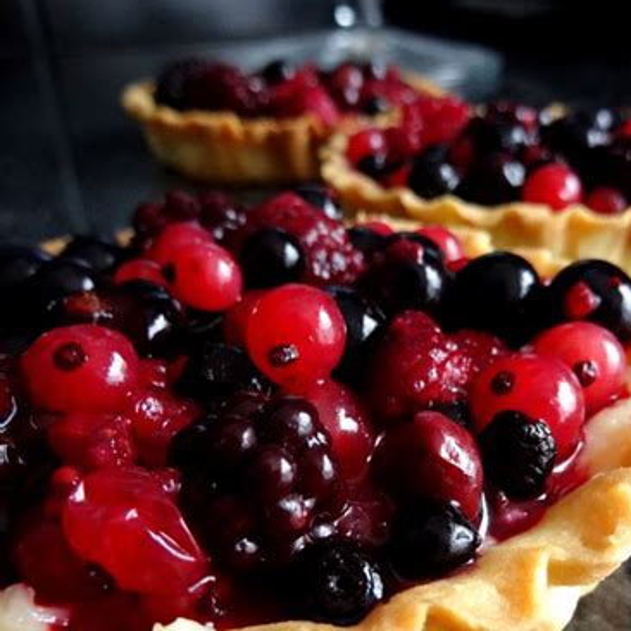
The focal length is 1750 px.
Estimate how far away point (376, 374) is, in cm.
23.2
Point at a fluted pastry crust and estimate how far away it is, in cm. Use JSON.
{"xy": [590, 230], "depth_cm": 30.9}
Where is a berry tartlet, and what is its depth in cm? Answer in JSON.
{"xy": [568, 185], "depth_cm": 30.8}
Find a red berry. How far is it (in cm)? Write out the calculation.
Position in the image: (133, 533)
Opposite edges: (78, 488), (200, 585)
Size in pixels = √((200 − 78)² + (585 − 488)²) = 156 px
Real size ≈ 1.9 cm
Distance = focal length × real size ÷ size in pixels = 1750 × 1.9 ÷ 156 = 21.3 cm
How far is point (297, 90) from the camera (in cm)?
38.1
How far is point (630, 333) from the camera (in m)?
0.255
